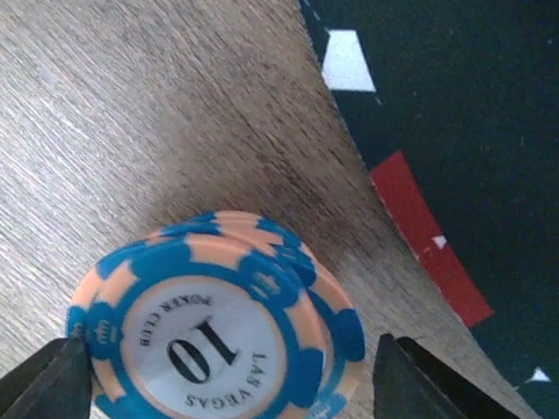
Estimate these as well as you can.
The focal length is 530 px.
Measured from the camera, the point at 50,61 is 10.5 cm away.
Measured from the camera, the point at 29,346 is 12.5 cm away.
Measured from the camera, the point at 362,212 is 11.9 cm away.
